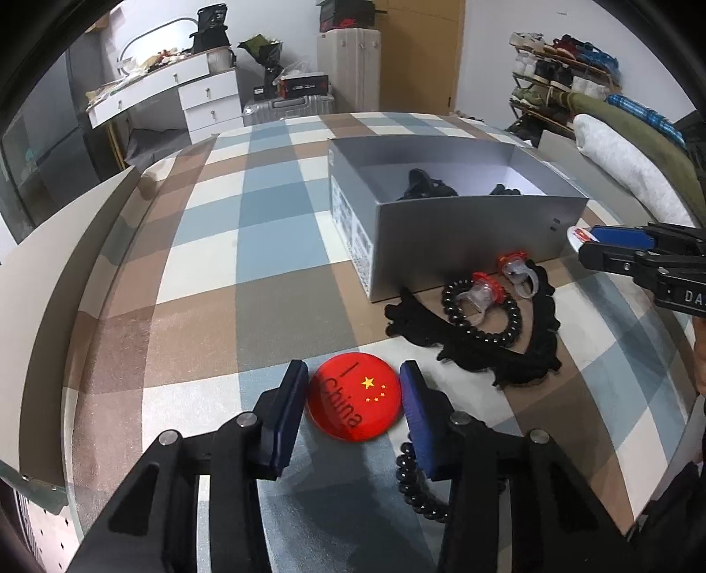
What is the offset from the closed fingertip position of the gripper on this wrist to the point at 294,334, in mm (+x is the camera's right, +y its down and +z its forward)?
(-31, -17, 12)

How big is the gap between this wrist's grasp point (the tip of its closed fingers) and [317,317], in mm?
38

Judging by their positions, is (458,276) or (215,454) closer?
(215,454)

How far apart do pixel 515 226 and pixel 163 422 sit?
0.749 ft

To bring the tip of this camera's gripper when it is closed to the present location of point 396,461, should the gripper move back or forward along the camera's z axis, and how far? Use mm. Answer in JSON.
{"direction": "back", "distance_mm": 28}

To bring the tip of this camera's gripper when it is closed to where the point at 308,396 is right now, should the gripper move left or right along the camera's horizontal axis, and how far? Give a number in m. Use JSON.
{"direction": "left", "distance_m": 0.020}

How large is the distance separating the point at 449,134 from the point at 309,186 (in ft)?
1.017

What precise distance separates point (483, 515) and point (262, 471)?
0.060 m

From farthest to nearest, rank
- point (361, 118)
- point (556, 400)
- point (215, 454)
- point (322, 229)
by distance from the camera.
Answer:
point (361, 118), point (322, 229), point (556, 400), point (215, 454)

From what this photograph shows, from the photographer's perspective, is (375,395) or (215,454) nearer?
(215,454)

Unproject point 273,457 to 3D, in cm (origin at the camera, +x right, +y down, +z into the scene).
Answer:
(-2.3, 4.5, 6.6)

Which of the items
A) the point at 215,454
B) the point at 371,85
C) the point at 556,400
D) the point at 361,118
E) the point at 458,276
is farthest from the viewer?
the point at 371,85

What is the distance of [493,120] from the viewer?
152.0cm

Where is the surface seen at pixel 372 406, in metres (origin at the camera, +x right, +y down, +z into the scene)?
(0.008, 0.046, 0.112)

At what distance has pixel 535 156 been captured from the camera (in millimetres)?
375

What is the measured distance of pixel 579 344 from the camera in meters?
0.136

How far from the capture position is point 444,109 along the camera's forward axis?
1861 millimetres

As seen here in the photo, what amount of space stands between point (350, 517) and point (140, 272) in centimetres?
22.6

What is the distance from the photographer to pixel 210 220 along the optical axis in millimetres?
212

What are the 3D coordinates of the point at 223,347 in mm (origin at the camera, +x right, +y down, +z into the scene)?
(-71, 25, 136)

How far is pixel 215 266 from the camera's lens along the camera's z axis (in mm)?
175

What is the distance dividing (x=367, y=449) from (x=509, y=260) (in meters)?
0.146

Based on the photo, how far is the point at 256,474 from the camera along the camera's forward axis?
2.53 inches

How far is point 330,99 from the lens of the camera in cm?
108.9

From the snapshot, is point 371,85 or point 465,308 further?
point 371,85

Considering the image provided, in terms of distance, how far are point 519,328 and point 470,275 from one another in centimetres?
4.7

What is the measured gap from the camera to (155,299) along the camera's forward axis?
156 millimetres
